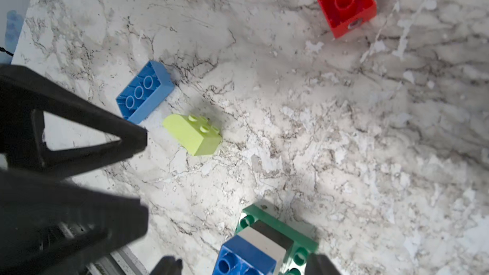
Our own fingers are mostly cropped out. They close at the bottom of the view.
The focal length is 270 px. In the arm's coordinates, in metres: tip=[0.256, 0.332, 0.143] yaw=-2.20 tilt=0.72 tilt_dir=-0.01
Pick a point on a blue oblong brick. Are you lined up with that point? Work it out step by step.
Blue oblong brick: pixel (144, 91)
Going straight down, the gripper lands at: (314, 205)
Offset right in the picture ≈ -0.168 m
Offset up in the picture ≈ 0.098 m
Picture right, in the arm's axes = (cos(yaw), sin(yaw)) = (cos(-2.20), sin(-2.20)) = (-0.589, -0.808)
Picture up, in the arm's axes = (-sin(yaw), cos(yaw)) = (0.808, -0.589)
Move = offset right × picture right + offset up × picture up = -0.168 × (-0.589, -0.808) + 0.098 × (0.808, -0.589) = (0.178, 0.078) m
New position = tip + move = (0.256, 0.332) + (0.178, 0.078) = (0.434, 0.410) m
Distance to move = √(0.178² + 0.078²) = 0.194 m
Lined up (within 0.02 m)? 0.194 ≥ 0.02, so no
